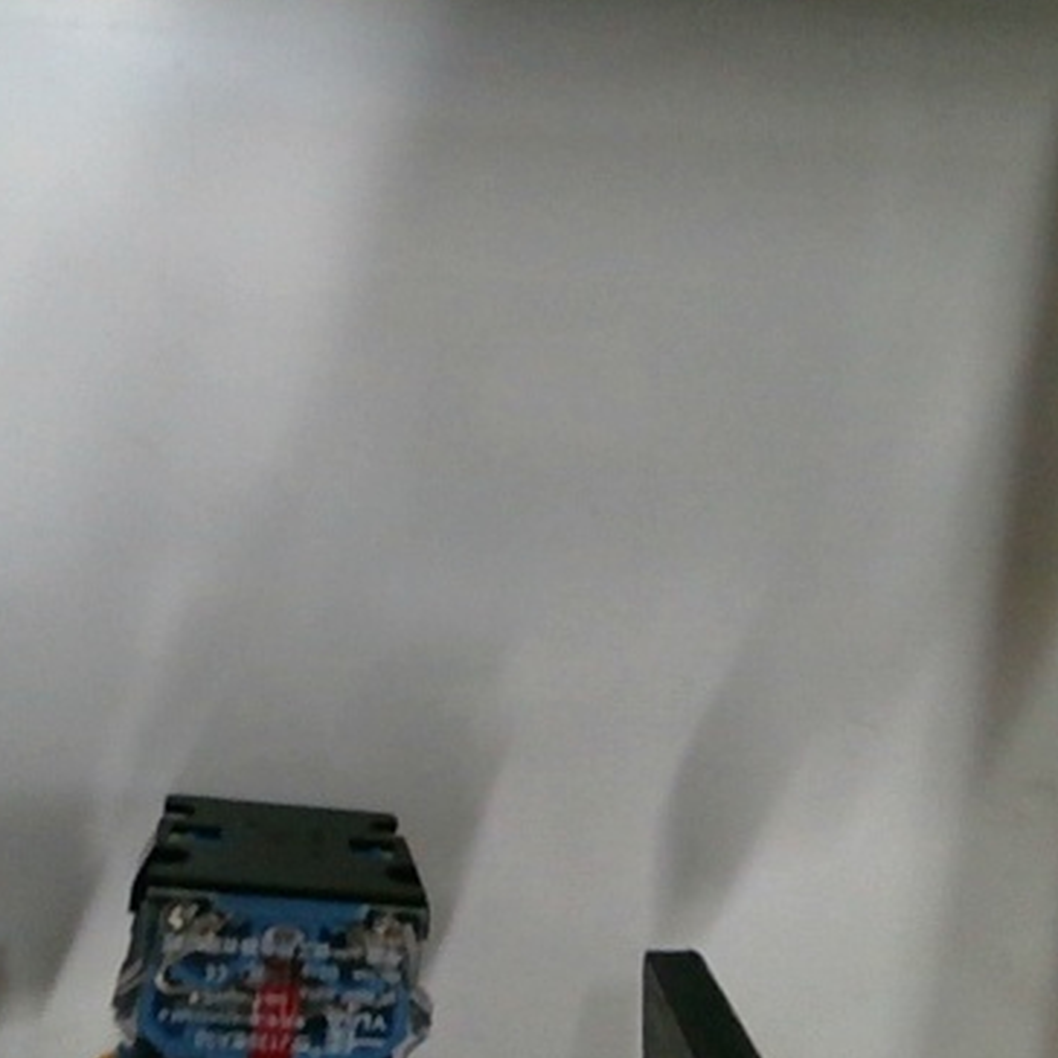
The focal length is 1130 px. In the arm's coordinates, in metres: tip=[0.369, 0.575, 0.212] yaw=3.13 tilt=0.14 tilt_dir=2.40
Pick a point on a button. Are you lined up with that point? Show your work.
Button: pixel (271, 1001)
Going straight down, the gripper lands at: (313, 974)
Offset right in the picture: about -0.006 m
Offset up in the picture: about 0.011 m (measured parallel to the ground, though from here the point appears below the landing spot)
Picture right, in the arm's axes = (cos(yaw), sin(yaw)) = (cos(3.13), sin(3.13)) = (-1.000, 0.012)
Picture up, in the arm's axes = (-sin(yaw), cos(yaw)) = (-0.012, -1.000)
Move = offset right * picture right + offset up * picture up = -0.006 * (-1.000, 0.012) + 0.011 * (-0.012, -1.000) = (0.006, -0.011) m
Target = tip + move = (0.369, 0.575) + (0.006, -0.011) = (0.375, 0.564) m
Distance to move = sqrt(0.006^2 + (-0.011)^2) = 0.013 m
Lined up (within 0.02 m)? 0.013 < 0.02, so yes
